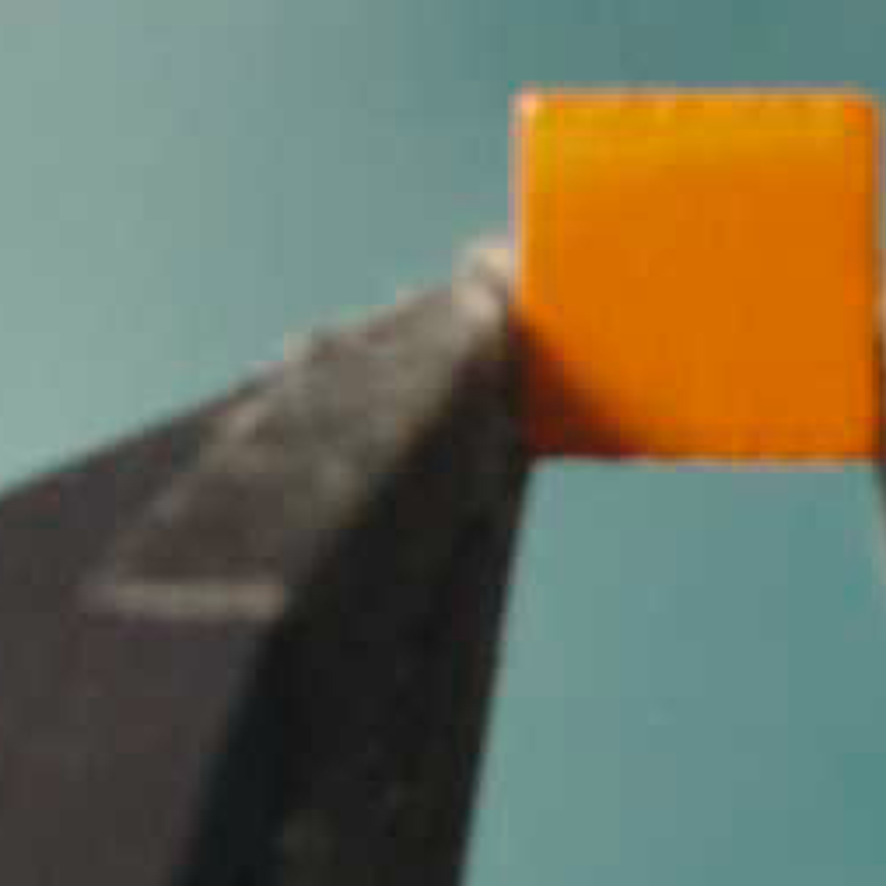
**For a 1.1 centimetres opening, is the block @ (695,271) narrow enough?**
No.

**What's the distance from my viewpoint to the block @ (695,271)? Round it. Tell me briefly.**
Seen from the camera, the block @ (695,271) lies at a depth of 14 centimetres.

